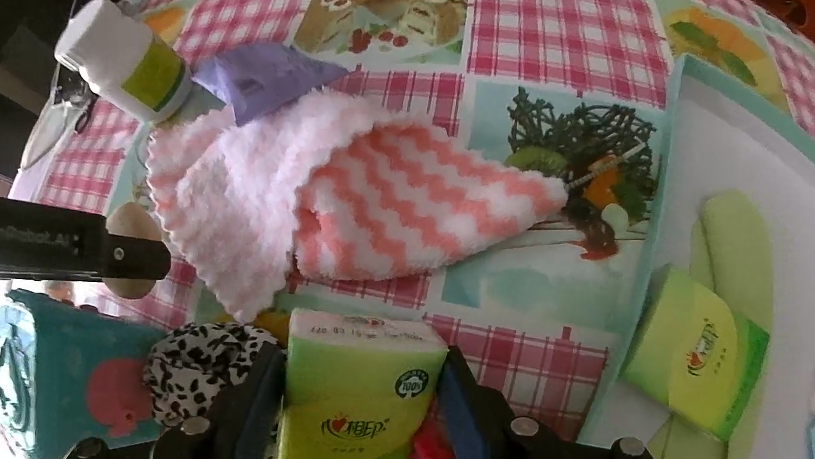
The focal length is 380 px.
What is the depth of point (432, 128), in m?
0.168
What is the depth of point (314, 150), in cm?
14.3
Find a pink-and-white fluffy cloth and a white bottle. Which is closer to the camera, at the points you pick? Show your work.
Pink-and-white fluffy cloth: pixel (343, 182), depth: about 14.7 cm
White bottle: pixel (127, 65), depth: about 18.8 cm
Depths: 14.7 < 18.8
Closer: pink-and-white fluffy cloth
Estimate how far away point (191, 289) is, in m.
0.195
